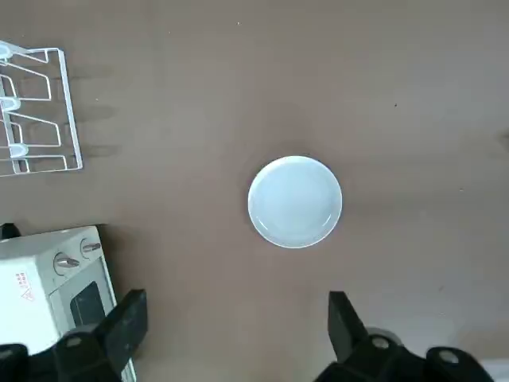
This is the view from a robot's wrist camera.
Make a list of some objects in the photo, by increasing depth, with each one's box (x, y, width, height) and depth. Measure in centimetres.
white toaster oven: [0, 227, 116, 127]; 46.7 cm
white dish rack: [0, 41, 83, 136]; 58.6 cm
white plate: [248, 156, 94, 92]; 61.9 cm

